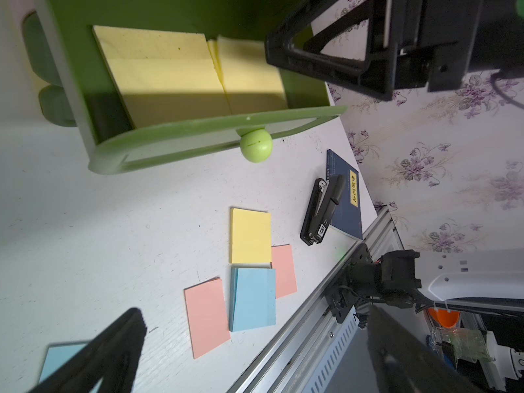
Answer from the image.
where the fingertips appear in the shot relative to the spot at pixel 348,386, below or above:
above
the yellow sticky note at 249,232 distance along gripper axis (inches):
9
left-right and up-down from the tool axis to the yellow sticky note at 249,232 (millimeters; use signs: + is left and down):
[17, 124]
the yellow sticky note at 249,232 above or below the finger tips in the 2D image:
above
